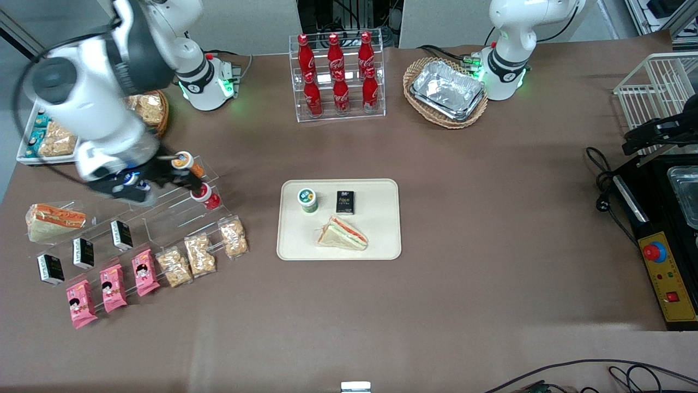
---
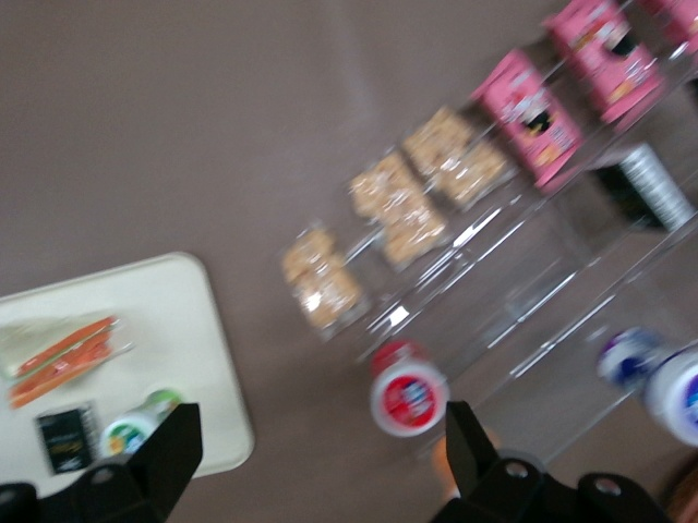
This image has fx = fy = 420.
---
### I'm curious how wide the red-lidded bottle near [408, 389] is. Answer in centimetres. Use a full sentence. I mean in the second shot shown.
The true width of the red-lidded bottle near [408, 389] is 5.9 cm.

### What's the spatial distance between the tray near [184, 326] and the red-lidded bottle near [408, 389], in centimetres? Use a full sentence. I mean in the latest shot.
A straight line from the tray near [184, 326] to the red-lidded bottle near [408, 389] would be 29.9 cm long.

